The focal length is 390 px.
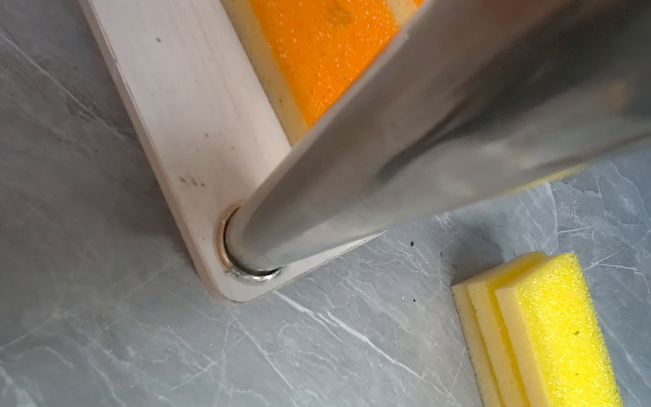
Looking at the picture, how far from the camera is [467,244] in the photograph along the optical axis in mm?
305

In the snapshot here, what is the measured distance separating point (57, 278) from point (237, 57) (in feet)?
0.392

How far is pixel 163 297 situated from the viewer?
0.197 metres

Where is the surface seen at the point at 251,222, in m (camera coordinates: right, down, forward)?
(-0.023, 0.006, 0.126)

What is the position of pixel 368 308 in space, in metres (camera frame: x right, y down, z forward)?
(0.029, 0.065, 0.249)

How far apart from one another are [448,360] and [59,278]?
237 millimetres

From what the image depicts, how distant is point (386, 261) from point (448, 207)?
7.93 inches

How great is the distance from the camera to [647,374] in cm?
39.1

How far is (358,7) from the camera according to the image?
184mm

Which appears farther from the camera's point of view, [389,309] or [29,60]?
[389,309]

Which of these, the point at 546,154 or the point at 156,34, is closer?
the point at 546,154

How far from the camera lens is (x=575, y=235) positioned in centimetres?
38.2

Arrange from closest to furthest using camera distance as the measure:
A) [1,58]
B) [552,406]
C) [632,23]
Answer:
1. [632,23]
2. [1,58]
3. [552,406]

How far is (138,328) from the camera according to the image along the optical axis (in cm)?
18.8

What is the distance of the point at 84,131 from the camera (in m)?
0.201

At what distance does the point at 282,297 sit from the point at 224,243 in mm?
85

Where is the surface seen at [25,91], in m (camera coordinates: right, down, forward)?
(-0.133, -0.045, 0.195)

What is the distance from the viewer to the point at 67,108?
201 mm

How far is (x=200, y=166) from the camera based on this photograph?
15.4 centimetres

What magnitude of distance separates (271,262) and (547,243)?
32.2 cm

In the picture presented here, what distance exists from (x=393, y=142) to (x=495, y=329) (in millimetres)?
234

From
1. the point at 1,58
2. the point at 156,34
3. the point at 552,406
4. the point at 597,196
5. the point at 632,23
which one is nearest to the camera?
the point at 632,23
